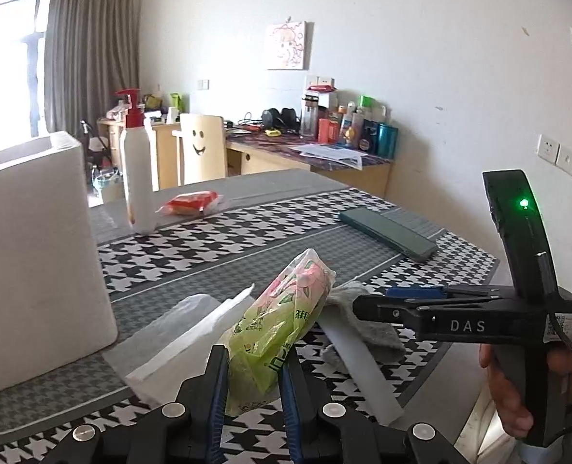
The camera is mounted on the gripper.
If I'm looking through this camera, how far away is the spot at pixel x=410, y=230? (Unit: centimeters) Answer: 46.8 centimeters.
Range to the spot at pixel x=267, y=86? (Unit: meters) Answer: 1.671 meters.
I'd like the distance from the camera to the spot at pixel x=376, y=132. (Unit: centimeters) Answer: 121.7 centimeters.
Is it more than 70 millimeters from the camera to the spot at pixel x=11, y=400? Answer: Yes.
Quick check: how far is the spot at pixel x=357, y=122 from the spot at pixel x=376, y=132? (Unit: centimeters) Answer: 10.0 centimeters.
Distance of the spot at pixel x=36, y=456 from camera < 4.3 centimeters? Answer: No.
